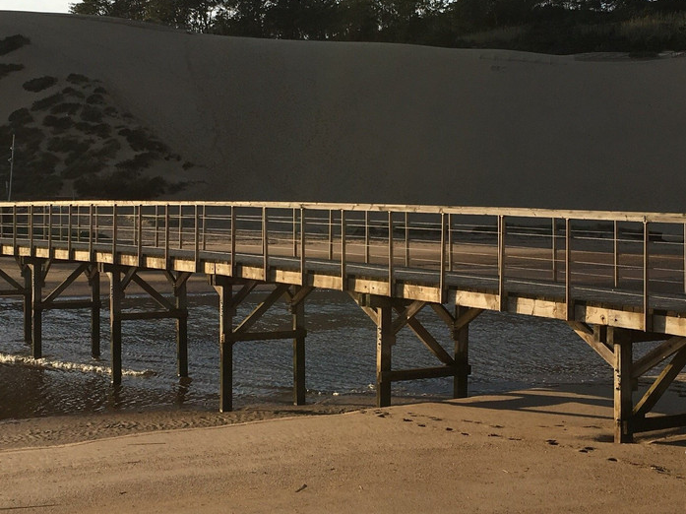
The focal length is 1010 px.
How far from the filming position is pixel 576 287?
12.1m

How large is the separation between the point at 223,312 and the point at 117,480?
24.0 ft

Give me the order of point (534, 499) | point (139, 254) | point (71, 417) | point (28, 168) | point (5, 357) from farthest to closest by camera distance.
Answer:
point (28, 168) → point (5, 357) → point (139, 254) → point (71, 417) → point (534, 499)

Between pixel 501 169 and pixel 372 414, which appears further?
pixel 501 169

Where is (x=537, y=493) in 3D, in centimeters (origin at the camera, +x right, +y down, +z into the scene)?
(169, 206, 880)

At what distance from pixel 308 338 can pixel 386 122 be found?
5565 cm

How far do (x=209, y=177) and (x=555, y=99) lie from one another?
2830 cm

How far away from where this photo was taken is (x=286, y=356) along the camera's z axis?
21462 mm

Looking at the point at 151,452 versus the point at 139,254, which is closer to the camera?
the point at 151,452

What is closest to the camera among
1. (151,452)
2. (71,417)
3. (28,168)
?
(151,452)

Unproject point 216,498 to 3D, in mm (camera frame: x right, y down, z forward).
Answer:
(-1124, 2139, 8937)

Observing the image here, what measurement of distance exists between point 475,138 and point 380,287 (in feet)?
204

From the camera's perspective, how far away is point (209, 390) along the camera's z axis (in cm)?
1822

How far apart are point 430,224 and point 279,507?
47.1m

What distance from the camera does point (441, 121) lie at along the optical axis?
7723 centimetres

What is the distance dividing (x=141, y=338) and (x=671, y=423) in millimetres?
16456

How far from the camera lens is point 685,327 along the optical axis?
953 cm

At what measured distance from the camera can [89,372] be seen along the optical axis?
67.5 feet

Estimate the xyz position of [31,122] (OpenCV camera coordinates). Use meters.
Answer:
(-22.80, -9.82, 73.24)

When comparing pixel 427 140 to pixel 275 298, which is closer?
pixel 275 298

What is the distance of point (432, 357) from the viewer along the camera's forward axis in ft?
67.9

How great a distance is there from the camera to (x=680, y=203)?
205 ft

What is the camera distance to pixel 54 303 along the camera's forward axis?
22902 millimetres
